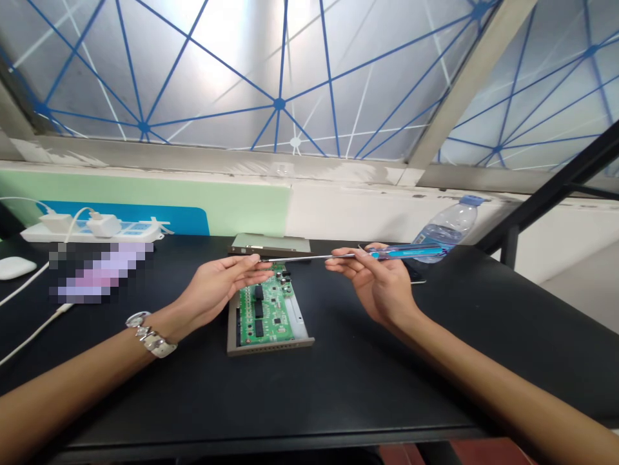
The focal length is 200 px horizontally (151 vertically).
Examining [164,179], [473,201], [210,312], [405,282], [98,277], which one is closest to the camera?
[210,312]

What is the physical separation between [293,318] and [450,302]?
11.60 inches

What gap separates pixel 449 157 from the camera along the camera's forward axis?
0.585 metres

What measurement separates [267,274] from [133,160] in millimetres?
434

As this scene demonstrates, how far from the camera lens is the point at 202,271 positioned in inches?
9.95

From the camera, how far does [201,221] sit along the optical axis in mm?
443

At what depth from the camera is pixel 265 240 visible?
1.573 feet

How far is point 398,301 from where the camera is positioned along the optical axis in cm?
24.5

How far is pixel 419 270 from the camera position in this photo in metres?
0.480

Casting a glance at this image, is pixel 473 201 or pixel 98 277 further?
pixel 473 201

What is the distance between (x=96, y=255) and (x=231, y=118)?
41.4 centimetres

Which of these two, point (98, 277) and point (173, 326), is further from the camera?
point (98, 277)

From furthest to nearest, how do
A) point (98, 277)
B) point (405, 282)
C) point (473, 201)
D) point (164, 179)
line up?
point (473, 201), point (164, 179), point (98, 277), point (405, 282)

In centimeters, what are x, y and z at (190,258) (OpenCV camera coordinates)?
(-26.9, 7.7, 42.2)

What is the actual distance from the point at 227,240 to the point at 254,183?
0.678ft

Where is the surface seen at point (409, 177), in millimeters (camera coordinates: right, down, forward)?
(239, -179, 539)

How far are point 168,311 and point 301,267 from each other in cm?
25.2

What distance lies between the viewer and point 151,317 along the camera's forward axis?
0.614 ft

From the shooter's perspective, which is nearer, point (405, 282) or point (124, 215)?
point (405, 282)

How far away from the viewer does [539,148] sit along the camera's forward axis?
0.622 meters

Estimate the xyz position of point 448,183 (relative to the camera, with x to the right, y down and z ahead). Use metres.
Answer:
(0.388, -0.186, 0.649)

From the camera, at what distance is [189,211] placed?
1.383 ft

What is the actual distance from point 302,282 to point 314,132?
0.400 meters
